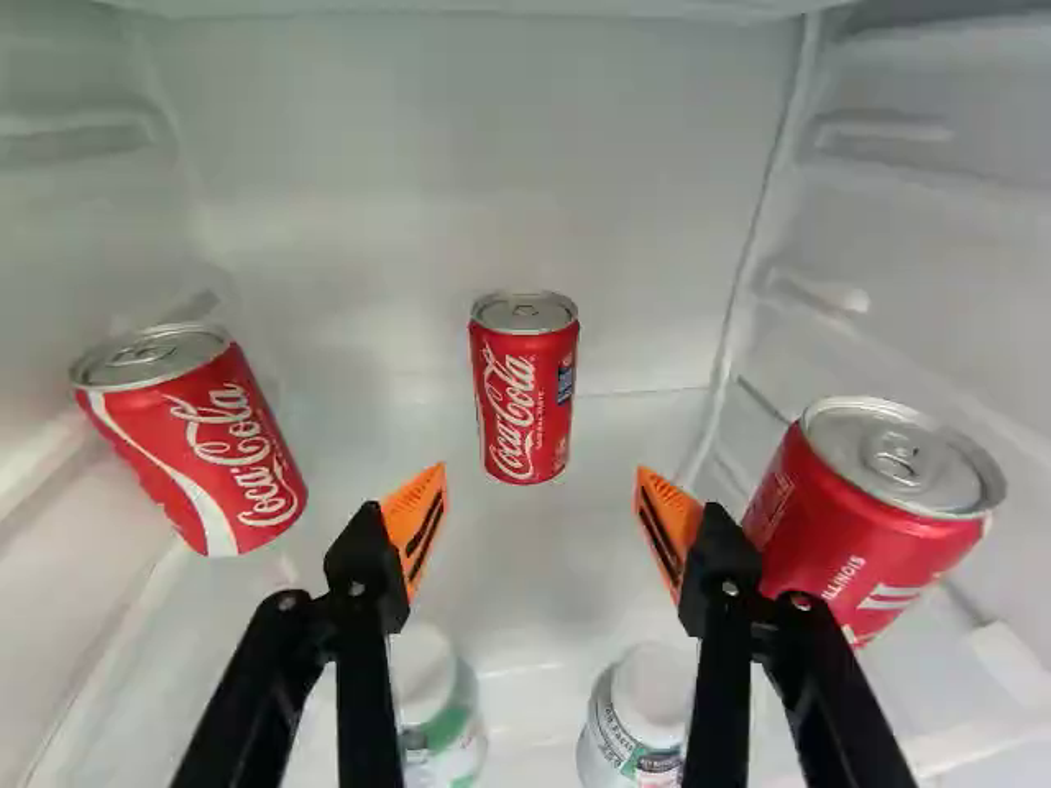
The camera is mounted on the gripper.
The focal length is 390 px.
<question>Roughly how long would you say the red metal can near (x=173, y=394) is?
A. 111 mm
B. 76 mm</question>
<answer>A</answer>
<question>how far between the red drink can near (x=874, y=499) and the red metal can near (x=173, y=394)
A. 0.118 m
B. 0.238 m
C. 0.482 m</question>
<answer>B</answer>
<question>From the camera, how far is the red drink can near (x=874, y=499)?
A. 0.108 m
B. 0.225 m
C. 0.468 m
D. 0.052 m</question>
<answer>A</answer>
